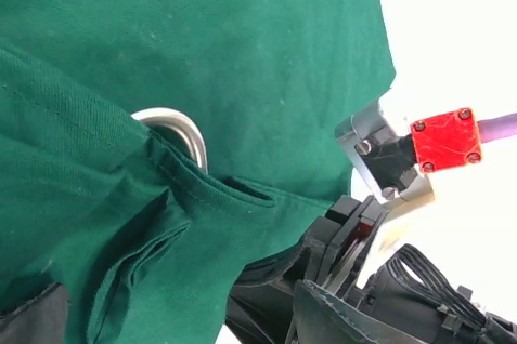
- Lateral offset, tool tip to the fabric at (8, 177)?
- left 4.1 cm
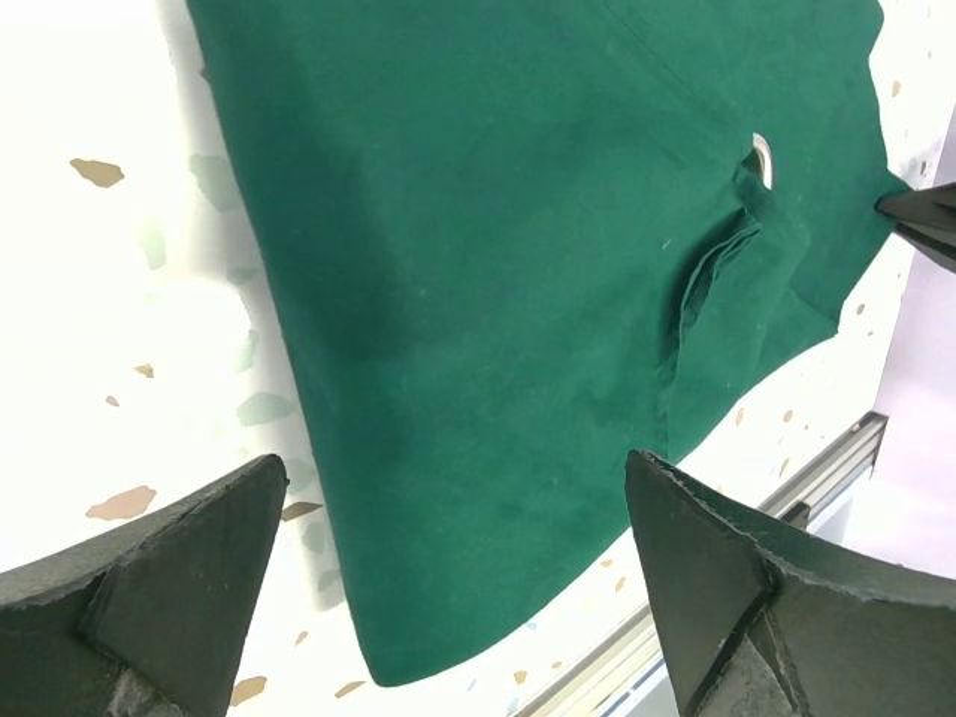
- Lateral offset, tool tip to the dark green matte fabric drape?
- right 2.6 cm
